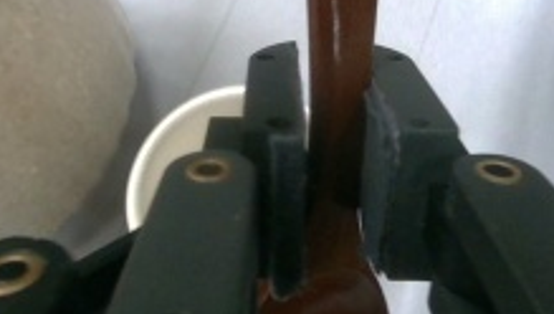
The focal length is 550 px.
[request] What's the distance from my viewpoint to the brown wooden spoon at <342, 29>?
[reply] Estimated at 8.8 cm.
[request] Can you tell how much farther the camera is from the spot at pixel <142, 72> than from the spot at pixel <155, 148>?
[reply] My estimate is 9.4 cm.
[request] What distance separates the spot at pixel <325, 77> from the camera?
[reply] Maybe 9.3 cm.
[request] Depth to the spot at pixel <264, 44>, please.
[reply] About 25.1 cm from the camera.
